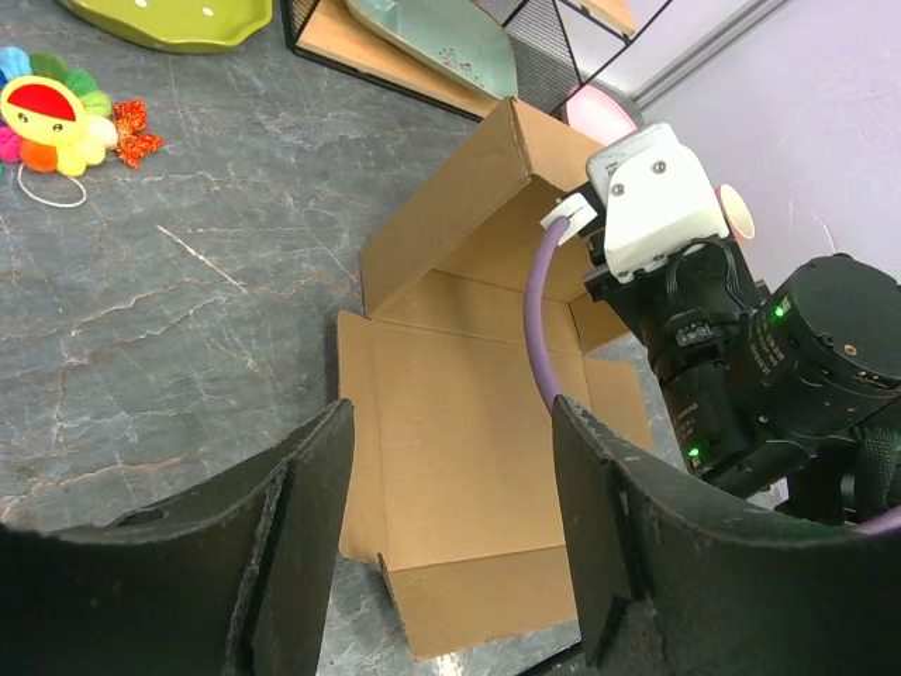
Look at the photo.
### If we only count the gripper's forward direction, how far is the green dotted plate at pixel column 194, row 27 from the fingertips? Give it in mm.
359 mm

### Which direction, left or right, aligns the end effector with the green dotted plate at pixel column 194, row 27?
left

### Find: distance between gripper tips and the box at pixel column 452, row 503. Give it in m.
0.281 m

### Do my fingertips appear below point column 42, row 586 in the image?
no

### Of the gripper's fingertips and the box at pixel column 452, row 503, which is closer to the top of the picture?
the gripper's fingertips

